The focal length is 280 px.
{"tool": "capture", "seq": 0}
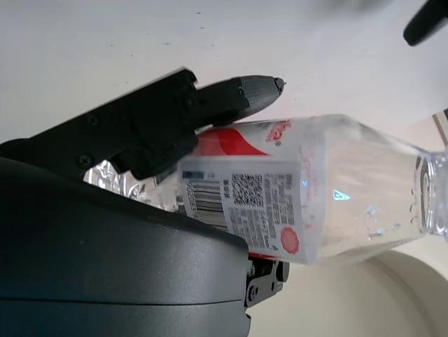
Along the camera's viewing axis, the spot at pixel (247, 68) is 27.4 cm out.
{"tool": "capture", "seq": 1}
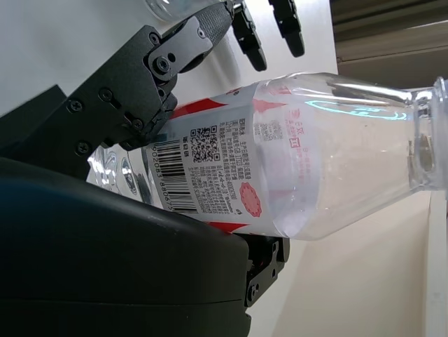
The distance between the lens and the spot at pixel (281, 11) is 34.3 cm.
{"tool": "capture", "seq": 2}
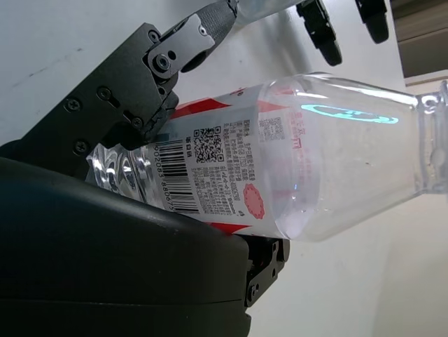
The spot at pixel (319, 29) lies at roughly 31.5 cm from the camera.
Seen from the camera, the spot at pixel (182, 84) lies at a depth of 21.2 cm.
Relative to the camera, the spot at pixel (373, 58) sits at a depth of 59.3 cm.
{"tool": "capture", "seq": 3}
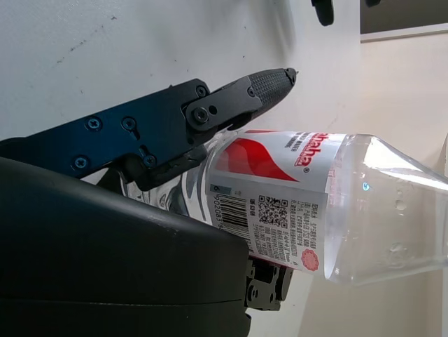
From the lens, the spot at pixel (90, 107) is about 14.4 cm away.
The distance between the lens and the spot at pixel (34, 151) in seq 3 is 6.5 cm.
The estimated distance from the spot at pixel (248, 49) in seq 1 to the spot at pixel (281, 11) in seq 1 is 6.1 cm.
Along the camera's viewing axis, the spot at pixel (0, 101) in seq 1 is 19.2 cm out.
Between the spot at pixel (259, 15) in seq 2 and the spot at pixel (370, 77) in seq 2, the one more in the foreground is the spot at pixel (259, 15) in seq 2.
